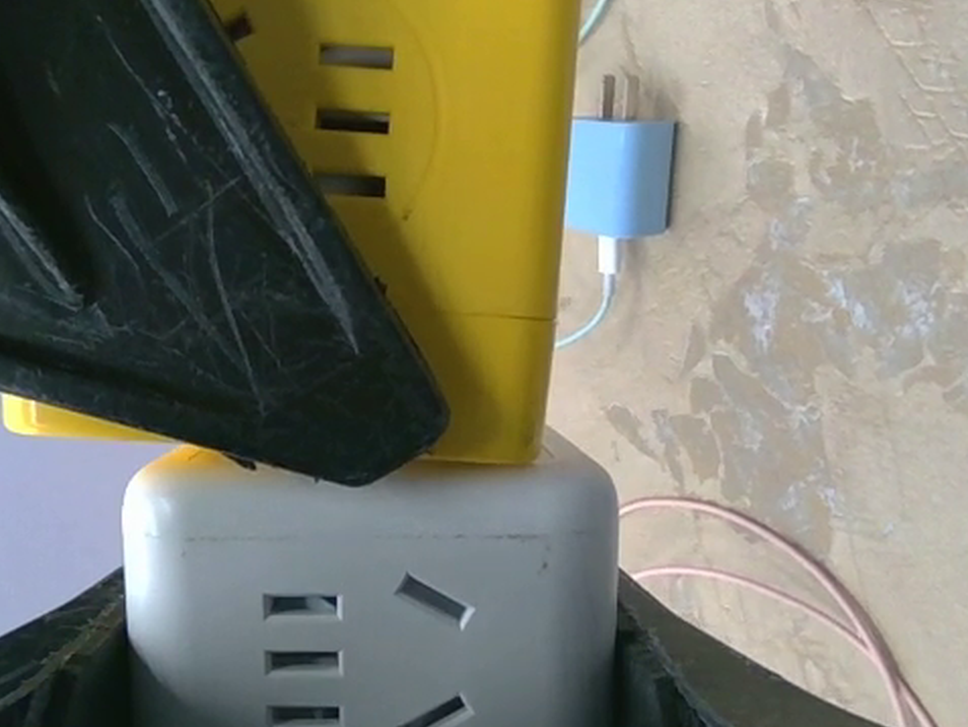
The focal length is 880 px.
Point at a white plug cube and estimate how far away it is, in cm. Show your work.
Pixel: (370, 624)
Edge pixels: (136, 669), (611, 669)
Apparent span = 611 - 136 = 475 px
Real span ≈ 5.3 cm
Depth = focal length · real span / apparent span = 880 · 5.3 / 475 = 9.8 cm
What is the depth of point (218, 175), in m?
0.077
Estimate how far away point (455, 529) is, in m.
0.092
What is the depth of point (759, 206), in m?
0.304
